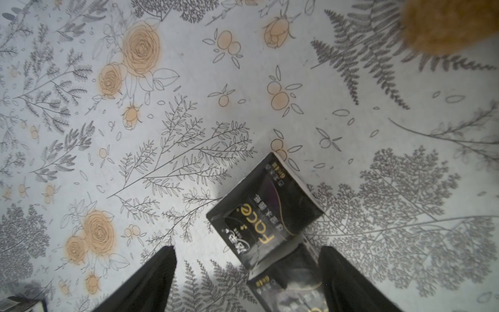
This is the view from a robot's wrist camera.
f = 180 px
> How far must the end effector move forward until its tips are level with the black packet at (267, 209)? I need it in centimetres. Format: JSON
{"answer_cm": 2.1}
> To aim at the black packet at (267, 209), where should the TCP go, across and up or down? I need it in centimetres. Format: JSON Use signs: + is right and down.
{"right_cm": 1.2, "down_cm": -1.2}
